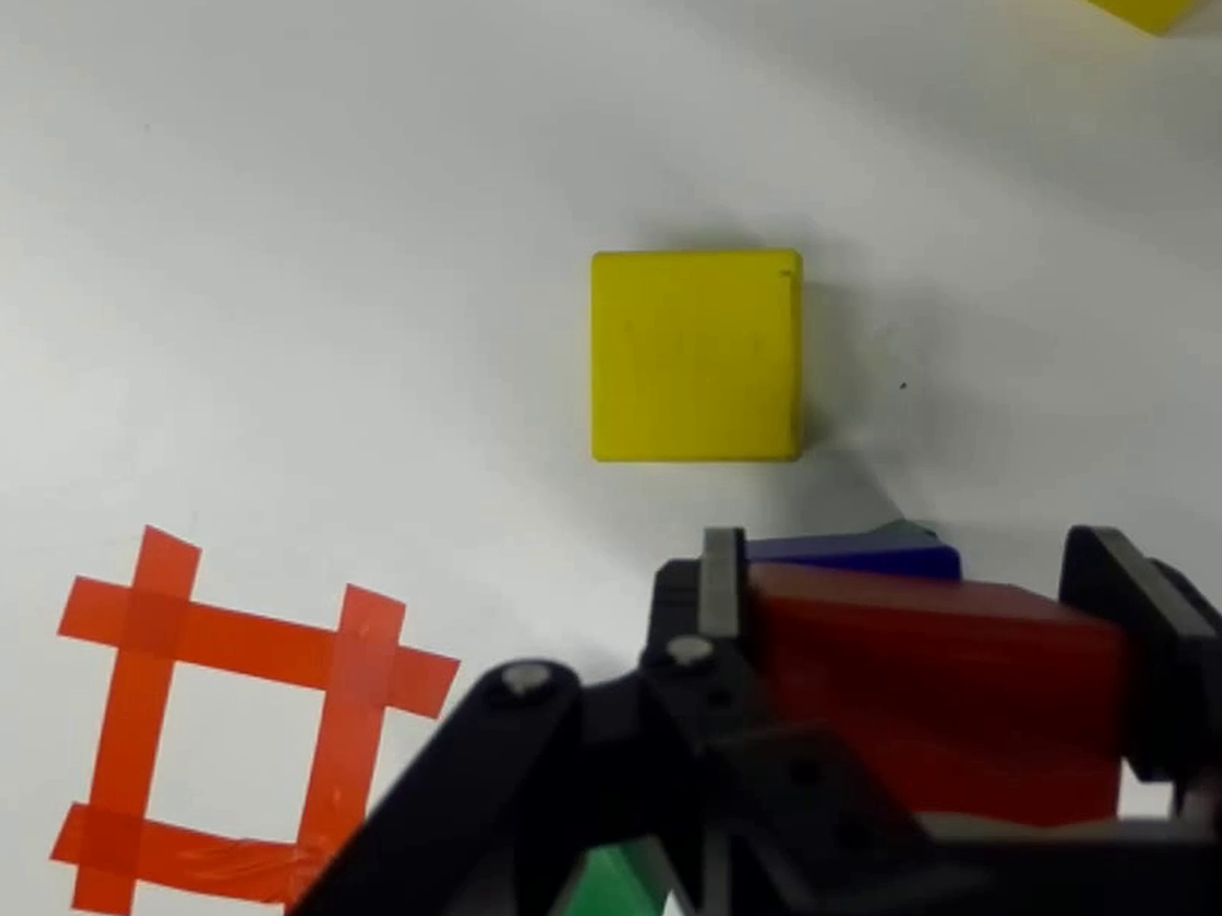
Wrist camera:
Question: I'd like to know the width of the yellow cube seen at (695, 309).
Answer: Approx. 4.8 centimeters.

